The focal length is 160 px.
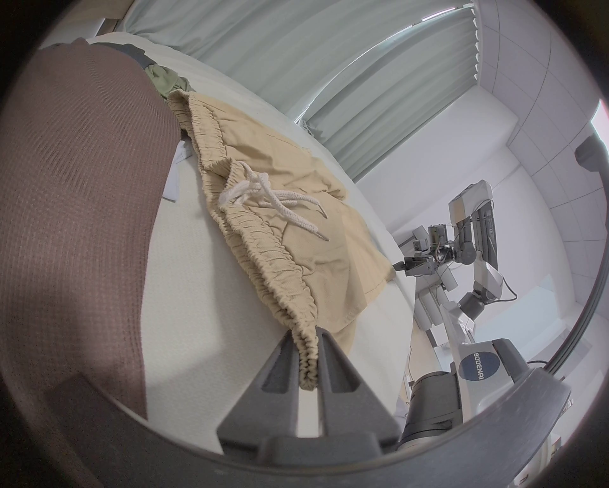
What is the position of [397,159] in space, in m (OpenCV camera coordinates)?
(1.285, -1.167, 1.916)

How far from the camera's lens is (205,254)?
10.1 centimetres

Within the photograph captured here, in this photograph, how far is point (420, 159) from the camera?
1.796 meters

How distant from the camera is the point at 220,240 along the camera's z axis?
116mm

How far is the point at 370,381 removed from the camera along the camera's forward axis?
0.135 m

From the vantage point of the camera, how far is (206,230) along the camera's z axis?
0.112 m

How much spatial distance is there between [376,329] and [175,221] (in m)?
0.258

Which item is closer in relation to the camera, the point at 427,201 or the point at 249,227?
the point at 249,227

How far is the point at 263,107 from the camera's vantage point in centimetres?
59.7

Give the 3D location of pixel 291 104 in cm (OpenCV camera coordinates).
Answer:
(-9.6, -107.0, 101.9)

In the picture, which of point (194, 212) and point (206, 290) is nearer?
point (206, 290)

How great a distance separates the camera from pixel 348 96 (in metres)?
1.059

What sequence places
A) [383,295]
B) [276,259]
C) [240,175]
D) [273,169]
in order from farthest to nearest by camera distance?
1. [383,295]
2. [273,169]
3. [240,175]
4. [276,259]

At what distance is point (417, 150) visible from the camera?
1.775 metres

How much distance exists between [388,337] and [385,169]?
7.799 ft

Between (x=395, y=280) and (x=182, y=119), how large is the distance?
0.579 meters

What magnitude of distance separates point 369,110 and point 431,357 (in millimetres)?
3325

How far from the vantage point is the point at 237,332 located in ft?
0.284

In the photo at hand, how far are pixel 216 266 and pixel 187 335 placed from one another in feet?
0.159

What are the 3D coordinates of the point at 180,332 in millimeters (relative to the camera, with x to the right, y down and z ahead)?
(-63, 45, 64)

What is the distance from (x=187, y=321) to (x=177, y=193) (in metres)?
0.097

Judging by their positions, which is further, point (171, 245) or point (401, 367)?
point (401, 367)

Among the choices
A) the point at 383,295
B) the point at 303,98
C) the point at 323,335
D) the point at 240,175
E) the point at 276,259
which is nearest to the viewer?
the point at 323,335
